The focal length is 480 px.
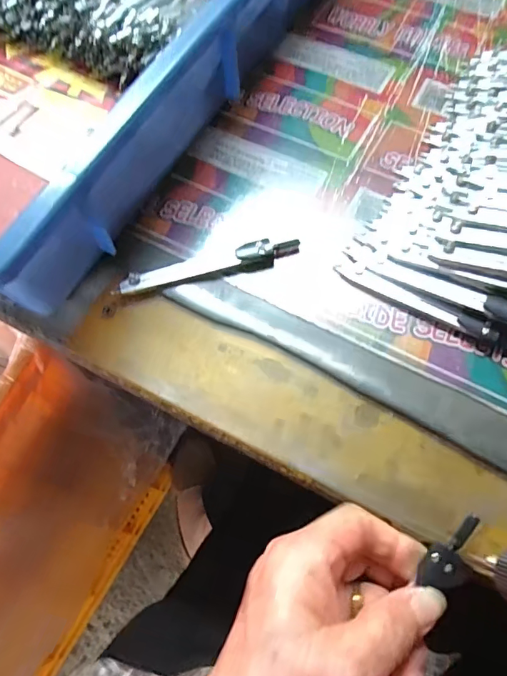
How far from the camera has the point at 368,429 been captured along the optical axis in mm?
254

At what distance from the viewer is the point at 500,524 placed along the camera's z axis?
0.743 feet

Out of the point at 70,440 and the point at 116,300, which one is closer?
the point at 116,300

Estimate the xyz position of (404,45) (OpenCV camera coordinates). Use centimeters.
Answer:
(11.7, -22.7, 37.0)

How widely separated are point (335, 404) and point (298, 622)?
0.363 feet

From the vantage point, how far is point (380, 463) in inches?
9.73

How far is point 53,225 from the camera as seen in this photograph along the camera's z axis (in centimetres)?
23.4

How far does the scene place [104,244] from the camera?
11.29 inches

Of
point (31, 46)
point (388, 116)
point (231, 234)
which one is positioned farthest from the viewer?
point (31, 46)

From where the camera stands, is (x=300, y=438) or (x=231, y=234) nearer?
(x=300, y=438)

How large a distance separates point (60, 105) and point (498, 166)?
30.7 cm

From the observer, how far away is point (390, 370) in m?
0.26

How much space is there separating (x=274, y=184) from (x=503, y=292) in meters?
0.16

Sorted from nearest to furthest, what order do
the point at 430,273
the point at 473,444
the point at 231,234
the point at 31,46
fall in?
1. the point at 473,444
2. the point at 430,273
3. the point at 231,234
4. the point at 31,46

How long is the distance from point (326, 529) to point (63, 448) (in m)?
0.41

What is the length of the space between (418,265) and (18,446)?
394 millimetres

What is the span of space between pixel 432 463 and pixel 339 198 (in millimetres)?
176

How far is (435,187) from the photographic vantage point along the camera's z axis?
297 mm

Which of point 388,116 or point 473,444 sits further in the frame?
point 388,116

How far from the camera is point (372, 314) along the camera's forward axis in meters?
0.28

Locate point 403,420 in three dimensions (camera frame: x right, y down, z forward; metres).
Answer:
(0.080, 0.044, 0.253)

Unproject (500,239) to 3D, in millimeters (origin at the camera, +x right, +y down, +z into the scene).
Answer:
(137, -55, 265)

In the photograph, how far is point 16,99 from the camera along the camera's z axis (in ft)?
1.19
